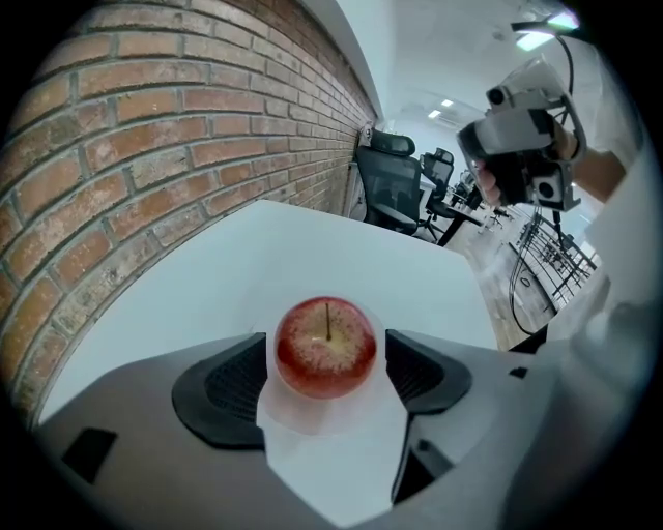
| more distant: the point at [338, 192] or the point at [297, 182] | The point at [338, 192]. |
| Distance (the point at [303, 235], the point at [256, 386]) | 0.270 m. |
| the point at [470, 246] camera range | 1.825 m. |
| depth of the point at [303, 235] | 0.307 m. |
| range the point at [337, 126] to the point at [470, 246] | 2.382 m. |
